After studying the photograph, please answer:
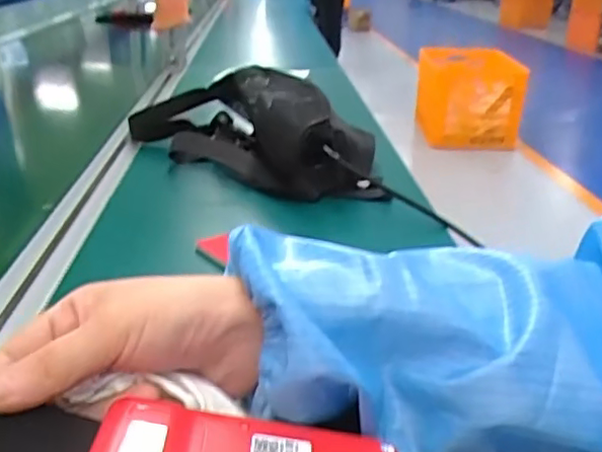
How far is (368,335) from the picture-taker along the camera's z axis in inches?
11.19

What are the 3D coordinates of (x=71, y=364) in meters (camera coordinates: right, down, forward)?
(-0.090, 0.054, 0.252)

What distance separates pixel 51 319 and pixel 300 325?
0.114 metres

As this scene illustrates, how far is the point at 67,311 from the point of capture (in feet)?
0.931

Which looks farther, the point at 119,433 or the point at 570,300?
the point at 570,300

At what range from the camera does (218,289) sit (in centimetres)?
28.6

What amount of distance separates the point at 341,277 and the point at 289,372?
0.055 metres

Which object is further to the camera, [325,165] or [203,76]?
[203,76]

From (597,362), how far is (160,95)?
1064mm

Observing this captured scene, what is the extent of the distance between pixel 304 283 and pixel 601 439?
13.7cm

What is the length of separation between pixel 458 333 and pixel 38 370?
0.568 feet

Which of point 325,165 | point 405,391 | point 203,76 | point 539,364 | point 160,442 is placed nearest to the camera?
point 160,442

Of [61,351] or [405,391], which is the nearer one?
[61,351]

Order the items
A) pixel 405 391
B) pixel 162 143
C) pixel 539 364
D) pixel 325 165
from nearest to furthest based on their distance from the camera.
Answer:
pixel 539 364 < pixel 405 391 < pixel 325 165 < pixel 162 143

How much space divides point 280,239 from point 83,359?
11.1 centimetres

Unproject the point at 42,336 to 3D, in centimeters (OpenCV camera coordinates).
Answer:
(-11.2, 4.8, 27.9)

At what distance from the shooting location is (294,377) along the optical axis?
257 millimetres

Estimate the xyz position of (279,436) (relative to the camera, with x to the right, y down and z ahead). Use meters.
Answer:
(-0.009, 0.084, 0.256)

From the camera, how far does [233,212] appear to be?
1.892 feet

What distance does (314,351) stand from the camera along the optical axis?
0.255m

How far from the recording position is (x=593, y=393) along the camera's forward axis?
261 millimetres

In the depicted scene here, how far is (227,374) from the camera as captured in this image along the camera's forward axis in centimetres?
28.5

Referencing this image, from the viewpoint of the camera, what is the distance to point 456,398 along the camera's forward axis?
27.2cm
